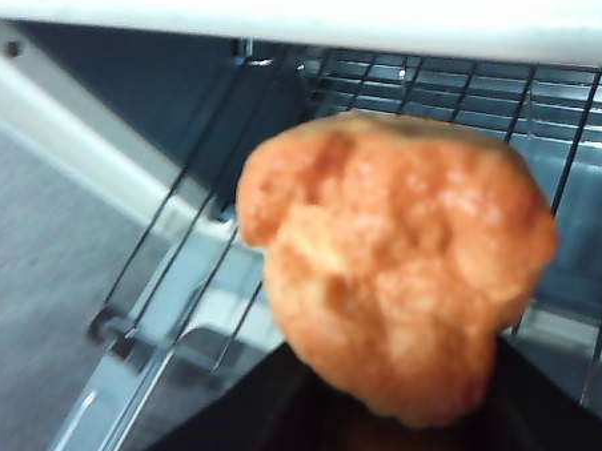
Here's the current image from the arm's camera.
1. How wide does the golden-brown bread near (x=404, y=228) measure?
Measured across, the golden-brown bread near (x=404, y=228) comes to 0.045 metres.
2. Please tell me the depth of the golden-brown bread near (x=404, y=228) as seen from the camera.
The camera sees the golden-brown bread near (x=404, y=228) at a depth of 0.083 metres.
